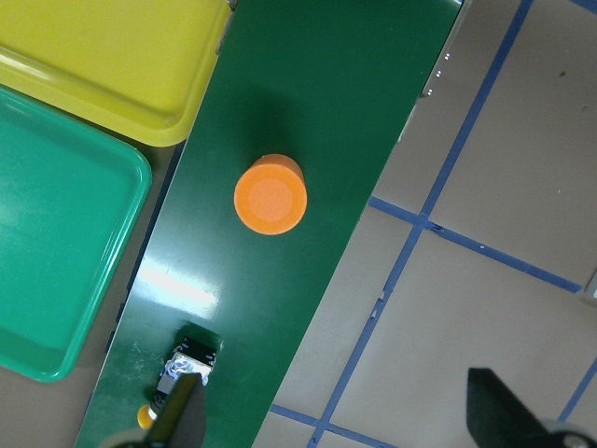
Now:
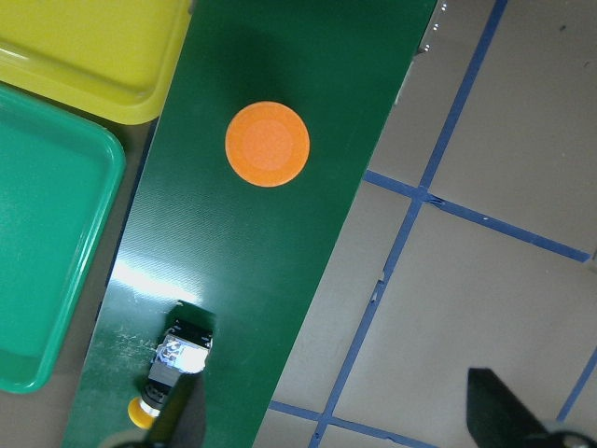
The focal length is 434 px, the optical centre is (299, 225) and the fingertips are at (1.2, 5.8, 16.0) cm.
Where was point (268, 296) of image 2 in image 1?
[268, 322]
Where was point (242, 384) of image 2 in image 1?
[240, 399]
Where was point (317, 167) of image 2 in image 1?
[318, 210]
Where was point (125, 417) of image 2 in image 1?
[134, 422]
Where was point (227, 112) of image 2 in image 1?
[239, 159]
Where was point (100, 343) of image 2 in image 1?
[116, 355]
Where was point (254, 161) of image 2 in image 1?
[258, 212]
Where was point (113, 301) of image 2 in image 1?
[129, 318]
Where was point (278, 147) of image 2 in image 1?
[279, 201]
